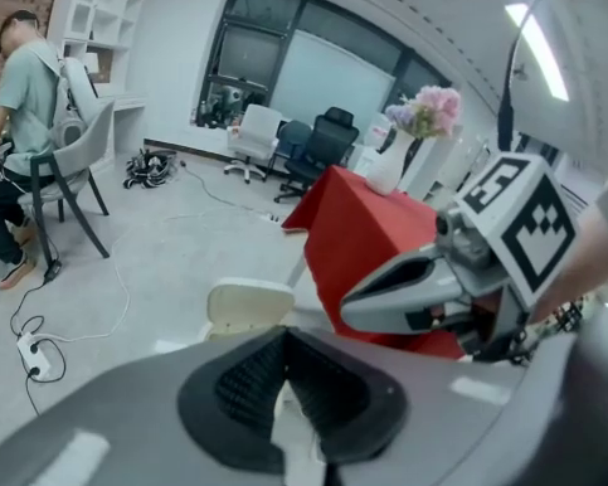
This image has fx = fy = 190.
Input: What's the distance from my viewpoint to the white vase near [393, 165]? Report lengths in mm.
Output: 534
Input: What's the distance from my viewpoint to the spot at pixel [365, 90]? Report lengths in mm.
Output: 2326
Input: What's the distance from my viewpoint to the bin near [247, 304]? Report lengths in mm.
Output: 398
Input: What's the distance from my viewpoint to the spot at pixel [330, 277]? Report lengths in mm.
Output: 493
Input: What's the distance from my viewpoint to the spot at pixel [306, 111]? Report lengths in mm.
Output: 2398
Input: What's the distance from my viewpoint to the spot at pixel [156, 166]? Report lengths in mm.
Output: 1408
